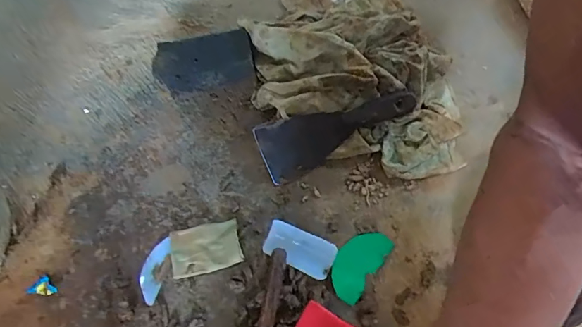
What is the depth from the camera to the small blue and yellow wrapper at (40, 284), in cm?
46.5
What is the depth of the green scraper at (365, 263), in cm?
46.1
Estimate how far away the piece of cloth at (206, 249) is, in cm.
47.8
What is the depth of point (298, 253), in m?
0.461
